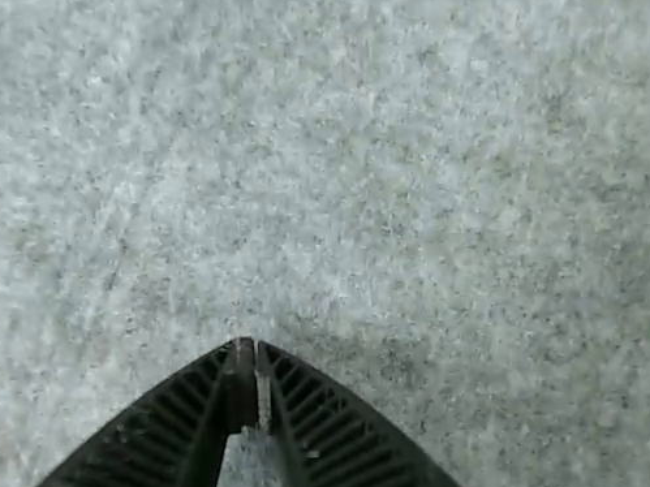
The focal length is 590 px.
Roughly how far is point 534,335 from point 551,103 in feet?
0.17

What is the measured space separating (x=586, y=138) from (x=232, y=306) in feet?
0.29

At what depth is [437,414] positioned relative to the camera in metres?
0.13

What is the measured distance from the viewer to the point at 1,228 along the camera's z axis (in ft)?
0.44

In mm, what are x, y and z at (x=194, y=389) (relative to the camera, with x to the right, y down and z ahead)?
(-24, 27, 107)

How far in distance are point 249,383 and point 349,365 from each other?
2.7 cm

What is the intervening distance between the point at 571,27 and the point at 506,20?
15 mm

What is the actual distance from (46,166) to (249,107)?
5.0 cm

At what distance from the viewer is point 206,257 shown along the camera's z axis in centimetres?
13.5

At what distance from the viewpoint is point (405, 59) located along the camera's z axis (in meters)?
0.14

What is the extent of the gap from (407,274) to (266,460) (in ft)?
0.17

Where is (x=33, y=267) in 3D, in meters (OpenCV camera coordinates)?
(-0.068, 0.006, 0.134)

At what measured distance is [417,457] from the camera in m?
0.09

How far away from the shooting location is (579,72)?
14.2cm

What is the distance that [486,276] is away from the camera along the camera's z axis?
0.14 meters

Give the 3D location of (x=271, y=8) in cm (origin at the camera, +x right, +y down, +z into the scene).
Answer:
(-1.3, -5.6, 14.2)

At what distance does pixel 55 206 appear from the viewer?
13.5 cm

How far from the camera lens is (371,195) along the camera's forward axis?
0.14 meters
